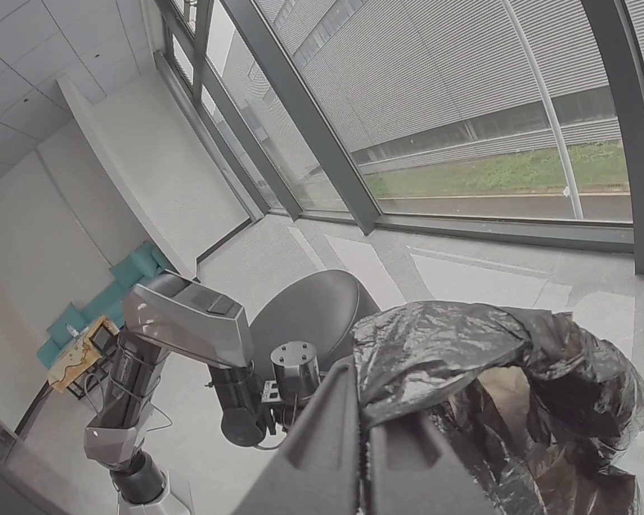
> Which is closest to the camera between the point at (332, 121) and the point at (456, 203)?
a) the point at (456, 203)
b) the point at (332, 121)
a
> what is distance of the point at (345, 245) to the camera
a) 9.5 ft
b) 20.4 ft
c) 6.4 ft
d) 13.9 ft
c
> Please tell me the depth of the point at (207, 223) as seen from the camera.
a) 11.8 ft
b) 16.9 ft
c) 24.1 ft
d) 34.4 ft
b
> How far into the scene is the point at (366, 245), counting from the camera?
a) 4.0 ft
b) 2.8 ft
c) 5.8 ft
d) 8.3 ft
c
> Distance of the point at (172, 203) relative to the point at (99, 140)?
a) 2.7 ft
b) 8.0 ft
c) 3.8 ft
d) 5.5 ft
d
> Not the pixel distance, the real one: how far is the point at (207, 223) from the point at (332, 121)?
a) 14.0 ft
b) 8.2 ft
a
